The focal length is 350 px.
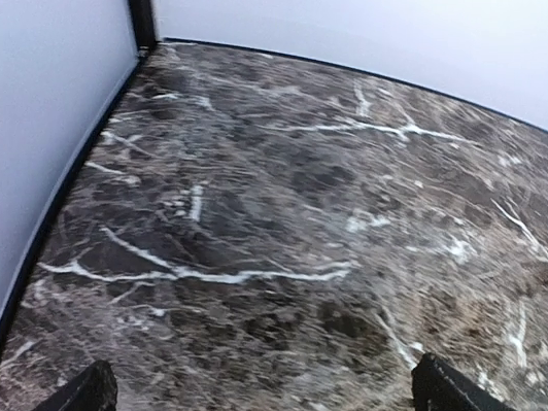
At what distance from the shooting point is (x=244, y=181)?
0.345m

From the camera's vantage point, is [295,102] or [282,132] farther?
[295,102]

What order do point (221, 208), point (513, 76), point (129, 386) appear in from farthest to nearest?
point (513, 76) → point (221, 208) → point (129, 386)

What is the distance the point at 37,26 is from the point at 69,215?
19.5 centimetres

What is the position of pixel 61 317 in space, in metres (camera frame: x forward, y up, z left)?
(0.255, -0.098, 0.181)

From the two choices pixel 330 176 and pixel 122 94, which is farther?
pixel 122 94

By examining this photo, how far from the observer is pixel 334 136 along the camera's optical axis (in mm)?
387

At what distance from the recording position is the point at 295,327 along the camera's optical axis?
277mm

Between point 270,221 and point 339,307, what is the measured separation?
3.92 inches

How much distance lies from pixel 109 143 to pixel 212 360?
0.251 m

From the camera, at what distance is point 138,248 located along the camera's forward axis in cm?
29.7

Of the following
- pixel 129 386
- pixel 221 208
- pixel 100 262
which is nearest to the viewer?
pixel 129 386

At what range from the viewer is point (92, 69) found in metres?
0.382

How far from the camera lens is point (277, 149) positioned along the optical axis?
37.0cm

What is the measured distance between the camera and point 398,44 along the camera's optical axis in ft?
1.440

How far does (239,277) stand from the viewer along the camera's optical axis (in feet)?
0.967

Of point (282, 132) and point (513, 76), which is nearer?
point (282, 132)

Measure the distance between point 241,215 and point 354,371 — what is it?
0.559 ft

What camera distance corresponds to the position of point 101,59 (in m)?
0.396

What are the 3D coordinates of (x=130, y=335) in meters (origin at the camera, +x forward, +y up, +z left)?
(0.257, -0.106, 0.115)

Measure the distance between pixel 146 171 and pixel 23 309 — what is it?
0.602 feet

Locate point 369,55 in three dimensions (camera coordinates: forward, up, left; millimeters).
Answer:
(465, 215, -139)

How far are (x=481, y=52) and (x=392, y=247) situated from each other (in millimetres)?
325
